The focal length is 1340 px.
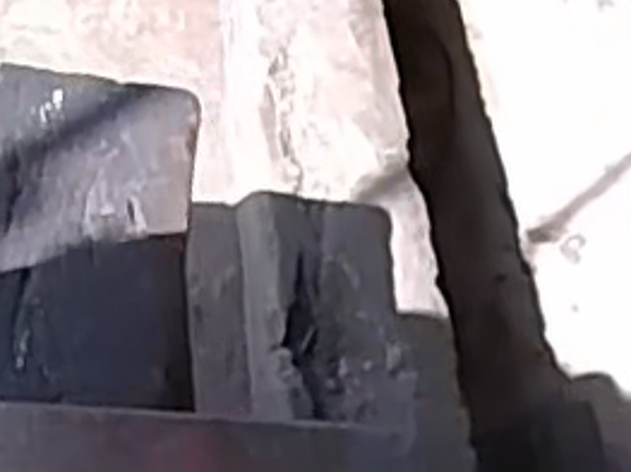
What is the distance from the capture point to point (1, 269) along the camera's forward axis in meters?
0.68

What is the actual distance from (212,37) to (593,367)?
0.61 metres

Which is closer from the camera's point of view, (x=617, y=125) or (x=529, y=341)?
(x=529, y=341)

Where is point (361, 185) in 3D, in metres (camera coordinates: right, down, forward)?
(0.040, -0.045, 1.218)

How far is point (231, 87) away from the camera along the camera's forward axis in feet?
4.73

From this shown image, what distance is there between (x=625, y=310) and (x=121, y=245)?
1130mm

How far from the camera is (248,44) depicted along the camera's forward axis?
1401 millimetres

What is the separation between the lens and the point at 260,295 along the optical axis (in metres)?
1.11

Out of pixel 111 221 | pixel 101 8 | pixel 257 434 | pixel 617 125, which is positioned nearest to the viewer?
pixel 257 434

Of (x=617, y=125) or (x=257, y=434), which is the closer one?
(x=257, y=434)

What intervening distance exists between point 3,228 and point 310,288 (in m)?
0.45

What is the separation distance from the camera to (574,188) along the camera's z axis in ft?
6.14

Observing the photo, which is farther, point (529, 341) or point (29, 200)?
point (529, 341)

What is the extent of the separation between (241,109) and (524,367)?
464mm

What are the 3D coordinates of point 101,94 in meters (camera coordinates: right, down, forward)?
(-0.125, -0.084, 0.784)

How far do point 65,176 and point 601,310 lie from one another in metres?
1.11

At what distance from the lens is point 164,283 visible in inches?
27.13

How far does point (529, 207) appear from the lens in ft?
6.02

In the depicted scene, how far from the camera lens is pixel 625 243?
1805mm

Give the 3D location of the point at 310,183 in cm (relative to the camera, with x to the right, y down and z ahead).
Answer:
(-0.5, -4.7, 120.8)

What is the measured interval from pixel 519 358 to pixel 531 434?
13.1 centimetres

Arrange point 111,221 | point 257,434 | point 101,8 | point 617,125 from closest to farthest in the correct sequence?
point 257,434
point 111,221
point 101,8
point 617,125

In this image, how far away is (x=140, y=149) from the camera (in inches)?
30.07
